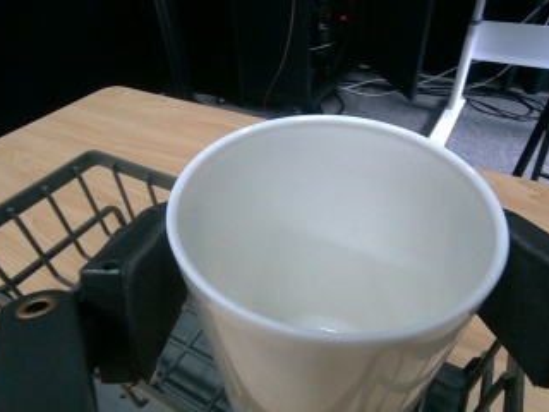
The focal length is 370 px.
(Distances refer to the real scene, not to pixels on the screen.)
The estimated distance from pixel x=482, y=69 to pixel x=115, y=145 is 191.3 cm.
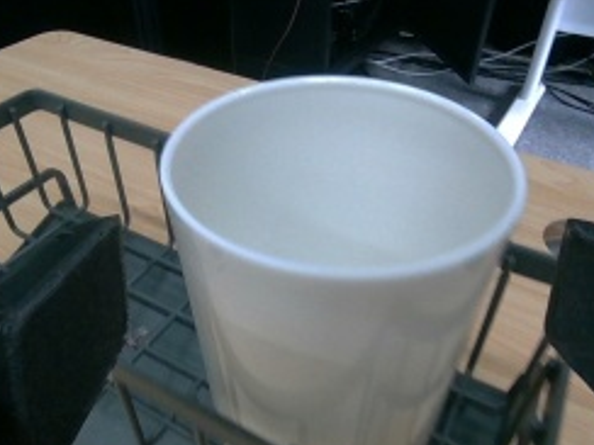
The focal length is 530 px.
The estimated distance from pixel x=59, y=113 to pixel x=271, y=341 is 17.9 cm.
